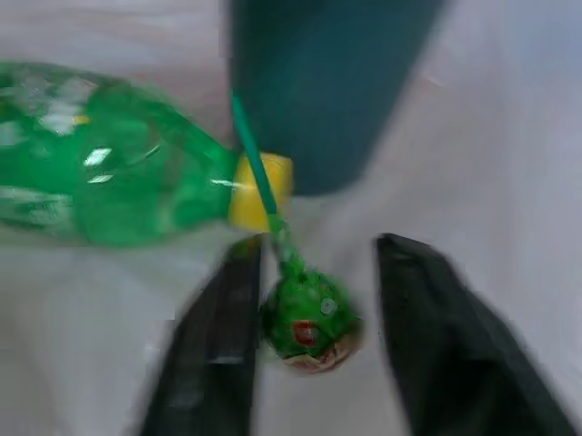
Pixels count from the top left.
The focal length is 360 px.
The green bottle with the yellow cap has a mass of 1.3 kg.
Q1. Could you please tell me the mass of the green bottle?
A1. 1.3 kg

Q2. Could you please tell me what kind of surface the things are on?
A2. A plain, pale whitish-grey surface.

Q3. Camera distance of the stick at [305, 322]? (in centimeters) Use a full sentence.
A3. From the viewpoint of this photo, the stick at [305, 322] is 8.3 cm away.

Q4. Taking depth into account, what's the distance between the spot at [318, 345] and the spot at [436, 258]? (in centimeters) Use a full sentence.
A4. From the spot at [318, 345] to the spot at [436, 258] it is 3.4 cm.

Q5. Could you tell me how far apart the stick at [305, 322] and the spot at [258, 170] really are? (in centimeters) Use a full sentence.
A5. The distance of the stick at [305, 322] from the spot at [258, 170] is about 3.9 cm.

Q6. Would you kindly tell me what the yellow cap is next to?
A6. The yellow cap is on the end of the green bottle, right next to the dark teal object.

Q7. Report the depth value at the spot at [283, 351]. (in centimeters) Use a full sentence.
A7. From the lens, the spot at [283, 351] is about 8.5 cm away.

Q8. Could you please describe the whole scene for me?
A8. A green bottle with a yellow cap lies on its side on a pale surface, beside a dark teal object. In front of them is a round, shiny green-wrapped item with a thin green stem, which looks like a lollipop. Two dark gripper fingers reach in from the bottom, on either side of the round item, and the picture is rather blurry.

